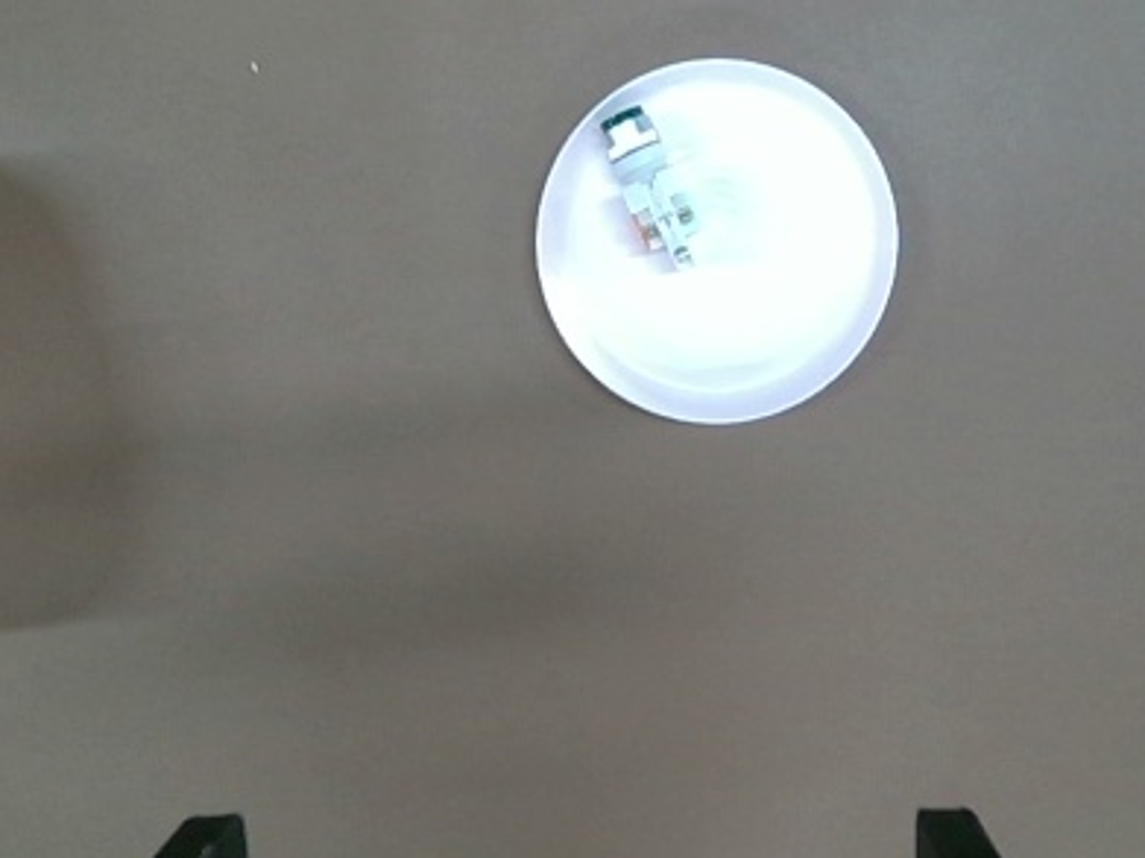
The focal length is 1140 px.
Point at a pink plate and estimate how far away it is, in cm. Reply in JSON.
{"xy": [751, 311], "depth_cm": 59.9}
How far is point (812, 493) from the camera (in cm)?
61.5
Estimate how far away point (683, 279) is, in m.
0.596
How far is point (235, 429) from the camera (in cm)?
61.7
